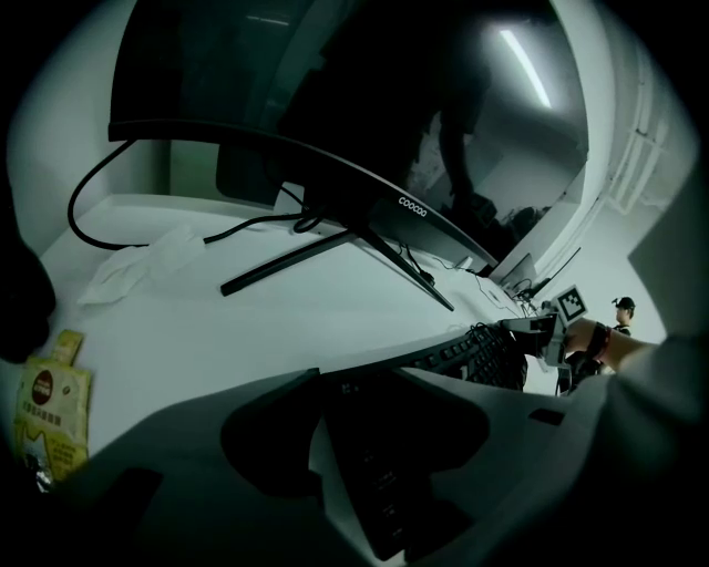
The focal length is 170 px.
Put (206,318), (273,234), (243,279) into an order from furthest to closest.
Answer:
(273,234) > (243,279) > (206,318)

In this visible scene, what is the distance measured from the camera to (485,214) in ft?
0.63

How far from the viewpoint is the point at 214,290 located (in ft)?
0.39

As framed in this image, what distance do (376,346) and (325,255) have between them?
0.13 metres

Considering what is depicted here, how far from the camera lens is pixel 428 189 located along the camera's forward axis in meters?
0.16

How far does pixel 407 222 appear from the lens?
0.32 metres

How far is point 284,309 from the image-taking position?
139mm

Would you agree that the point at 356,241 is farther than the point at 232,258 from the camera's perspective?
Yes

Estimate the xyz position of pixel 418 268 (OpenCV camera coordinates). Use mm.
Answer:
(132, -34, 331)

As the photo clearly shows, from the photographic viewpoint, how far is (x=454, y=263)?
1.600ft

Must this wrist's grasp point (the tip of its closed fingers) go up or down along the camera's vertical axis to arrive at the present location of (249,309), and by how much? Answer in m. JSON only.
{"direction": "up", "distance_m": 0.033}

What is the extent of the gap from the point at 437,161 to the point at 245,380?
0.787 feet

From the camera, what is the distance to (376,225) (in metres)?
0.32

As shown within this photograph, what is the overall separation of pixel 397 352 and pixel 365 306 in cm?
6.1

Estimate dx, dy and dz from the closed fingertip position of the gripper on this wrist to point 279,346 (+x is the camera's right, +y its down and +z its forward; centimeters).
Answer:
(-6.4, -0.7, 0.6)

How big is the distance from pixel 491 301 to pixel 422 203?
516 mm

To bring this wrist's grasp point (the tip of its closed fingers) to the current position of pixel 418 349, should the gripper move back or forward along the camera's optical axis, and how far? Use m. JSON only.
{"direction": "forward", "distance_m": 0.068}

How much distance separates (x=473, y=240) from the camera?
0.23m

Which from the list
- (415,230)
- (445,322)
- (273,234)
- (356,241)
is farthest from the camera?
(415,230)

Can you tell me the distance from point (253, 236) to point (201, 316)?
119mm

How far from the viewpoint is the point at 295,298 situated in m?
0.15

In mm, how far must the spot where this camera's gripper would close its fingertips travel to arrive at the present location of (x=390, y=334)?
72

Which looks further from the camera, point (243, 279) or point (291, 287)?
point (291, 287)

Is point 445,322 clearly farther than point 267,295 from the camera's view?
Yes

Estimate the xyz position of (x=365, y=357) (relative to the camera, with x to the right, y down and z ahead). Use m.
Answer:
(0.010, 0.065, 0.142)

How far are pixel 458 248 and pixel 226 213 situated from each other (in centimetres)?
53.3

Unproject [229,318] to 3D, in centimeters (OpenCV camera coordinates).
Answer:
(-9.5, 2.6, 11.0)
